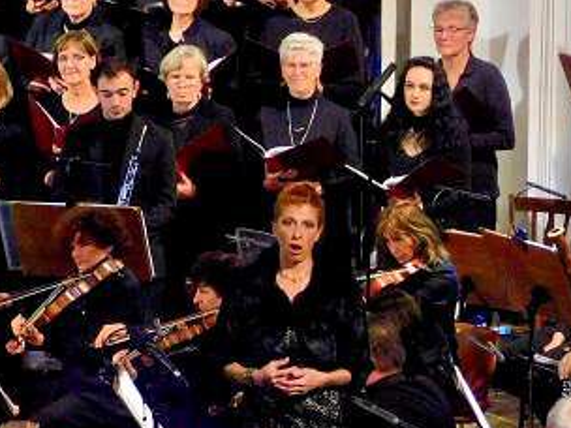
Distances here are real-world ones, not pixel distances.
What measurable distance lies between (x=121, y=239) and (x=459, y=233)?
4.83ft

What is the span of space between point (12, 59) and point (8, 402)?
16.0ft

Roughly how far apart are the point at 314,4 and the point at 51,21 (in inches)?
53.4

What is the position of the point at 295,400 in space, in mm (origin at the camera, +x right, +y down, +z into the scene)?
(35, 625, 12462)

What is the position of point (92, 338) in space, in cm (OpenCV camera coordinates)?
(-73, 47, 1415)

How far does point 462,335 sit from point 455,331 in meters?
0.80

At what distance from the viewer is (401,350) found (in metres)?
12.4

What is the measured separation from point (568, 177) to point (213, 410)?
675 centimetres

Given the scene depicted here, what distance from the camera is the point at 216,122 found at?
1707 cm

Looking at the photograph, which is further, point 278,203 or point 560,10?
point 560,10

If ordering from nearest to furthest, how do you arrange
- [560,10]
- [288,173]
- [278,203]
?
[278,203]
[288,173]
[560,10]

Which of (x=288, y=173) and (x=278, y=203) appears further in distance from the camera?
(x=288, y=173)

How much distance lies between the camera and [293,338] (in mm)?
12476

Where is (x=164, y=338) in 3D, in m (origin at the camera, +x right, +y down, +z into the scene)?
(-0.45, 0.47, 13.89)

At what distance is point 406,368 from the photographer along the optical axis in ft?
41.6

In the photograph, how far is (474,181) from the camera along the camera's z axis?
17.7 meters

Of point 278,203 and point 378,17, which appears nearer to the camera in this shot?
point 278,203

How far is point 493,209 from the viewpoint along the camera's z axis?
1777 cm

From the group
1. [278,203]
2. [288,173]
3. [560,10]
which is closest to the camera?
[278,203]

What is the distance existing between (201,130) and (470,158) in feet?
4.22

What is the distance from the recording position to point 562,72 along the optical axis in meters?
19.8

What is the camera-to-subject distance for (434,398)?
12415 millimetres

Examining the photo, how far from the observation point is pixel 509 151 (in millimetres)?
19855
